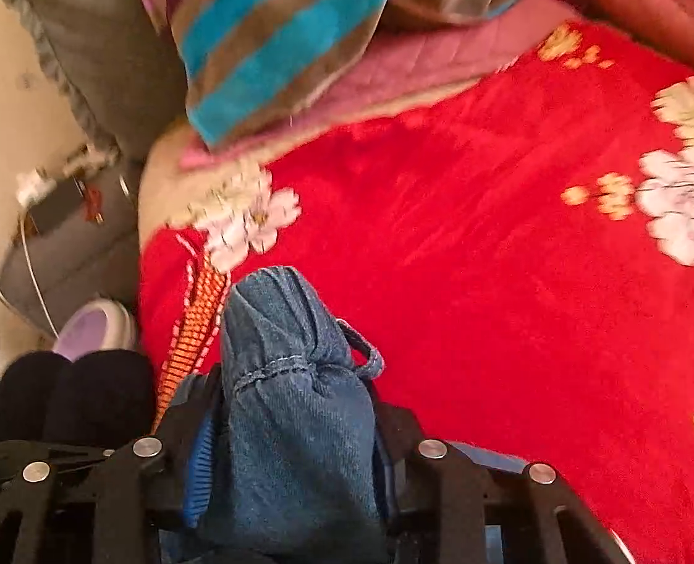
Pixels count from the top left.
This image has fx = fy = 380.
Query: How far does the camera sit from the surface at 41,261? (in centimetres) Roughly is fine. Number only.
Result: 61
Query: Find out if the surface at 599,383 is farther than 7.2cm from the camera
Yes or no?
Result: yes
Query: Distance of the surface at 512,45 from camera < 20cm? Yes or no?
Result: no
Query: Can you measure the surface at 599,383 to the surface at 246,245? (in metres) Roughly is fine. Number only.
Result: 0.29
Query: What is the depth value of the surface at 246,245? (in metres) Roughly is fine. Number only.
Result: 0.32
